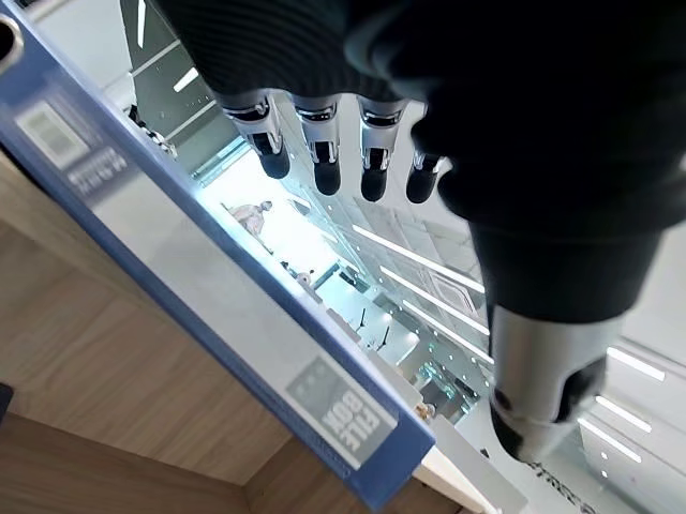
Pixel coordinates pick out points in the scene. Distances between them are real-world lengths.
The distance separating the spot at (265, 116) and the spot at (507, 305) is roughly 10.5 centimeters.
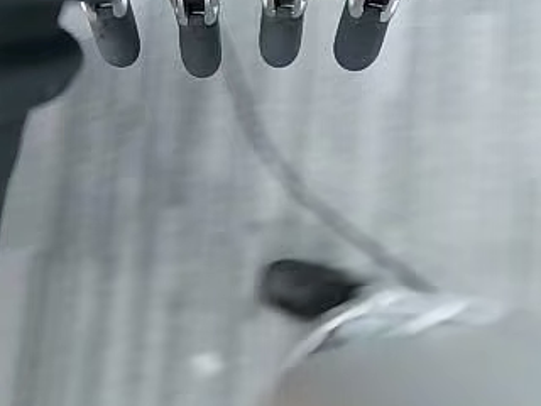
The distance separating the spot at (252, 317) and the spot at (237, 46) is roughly 33.0 centimeters.
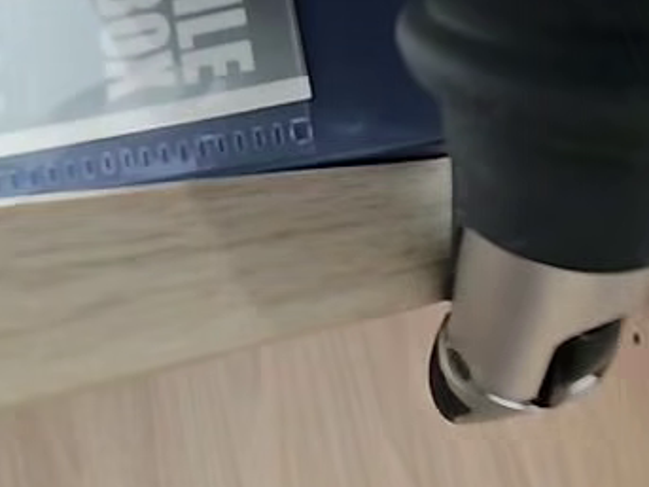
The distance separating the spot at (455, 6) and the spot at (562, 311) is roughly 4.6 centimeters.
